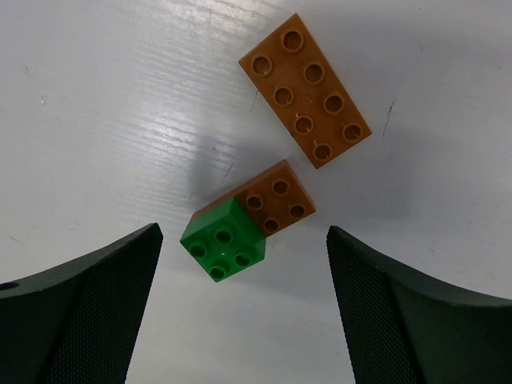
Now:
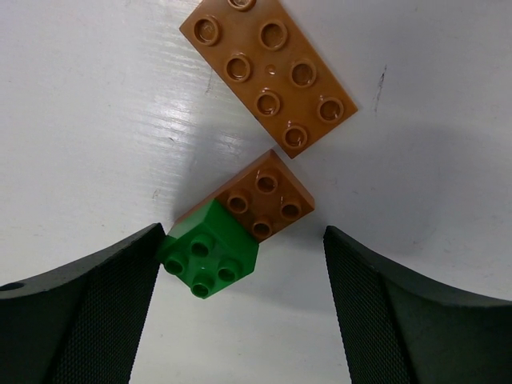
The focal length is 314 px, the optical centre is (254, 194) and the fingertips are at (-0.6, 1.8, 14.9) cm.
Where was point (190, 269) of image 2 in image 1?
[211, 254]
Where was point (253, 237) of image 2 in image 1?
[262, 231]
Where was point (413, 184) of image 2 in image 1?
[408, 194]
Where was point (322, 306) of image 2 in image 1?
[320, 295]
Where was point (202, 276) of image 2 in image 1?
[219, 261]
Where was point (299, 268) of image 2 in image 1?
[301, 260]
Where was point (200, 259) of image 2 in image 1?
[221, 246]
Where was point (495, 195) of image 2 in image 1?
[471, 205]
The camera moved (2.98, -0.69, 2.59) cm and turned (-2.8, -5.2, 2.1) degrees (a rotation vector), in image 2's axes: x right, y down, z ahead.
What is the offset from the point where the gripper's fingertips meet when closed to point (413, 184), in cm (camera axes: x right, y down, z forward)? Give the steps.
Match in image 1: (408, 194)
Lens distortion: small
Without the rotation = (408, 194) rotated by (2.8, 5.2, -2.1) degrees = (445, 172)
Shift in x = 445 - 413 = 32 px
Pixels from centre = 445 - 254 = 191 px
Depth = (focal length * move right - pixels from centre * move ahead) / shift = (314 * 2.98 - 191 * 2.59) / 32 = (935.72 - 494.69) / 32 = 441.03 / 32 = 13.8 cm
Right of the camera = (x - centre x) * depth / focal length = (413 - 254) * 13.8 / 314 = 7.0 cm
Down from the camera = (y - centre y) * depth / focal length = (184 - 194) * 13.8 / 314 = -0.4 cm
From the fingertips = (right, down, depth) - fingertips = (7.0, -0.4, 13.8) - (-0.6, 1.8, 14.9) = (7.6, -2.2, -1.1) cm
Between the fingers? no
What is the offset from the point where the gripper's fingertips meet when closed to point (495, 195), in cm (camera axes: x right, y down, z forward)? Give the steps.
Match in image 1: (471, 205)
Lens distortion: small
Without the rotation = (471, 205) rotated by (2.8, 5.2, -2.1) degrees = (516, 181)
Shift in x = 516 - 495 = 21 px
Pixels from centre = 516 - 254 = 262 px
Depth = (focal length * move right - pixels from centre * move ahead) / shift = (314 * 2.98 - 262 * 2.59) / 21 = (935.72 - 678.58) / 21 = 257.14 / 21 = 12.2 cm
Right of the camera = (x - centre x) * depth / focal length = (495 - 254) * 12.2 / 314 = 9.4 cm
Down from the camera = (y - centre y) * depth / focal length = (195 - 194) * 12.2 / 314 = 0.0 cm
From the fingertips = (right, down, depth) - fingertips = (9.4, 0.0, 12.2) - (-0.6, 1.8, 14.9) = (10.0, -1.8, -2.7) cm
Between the fingers? no
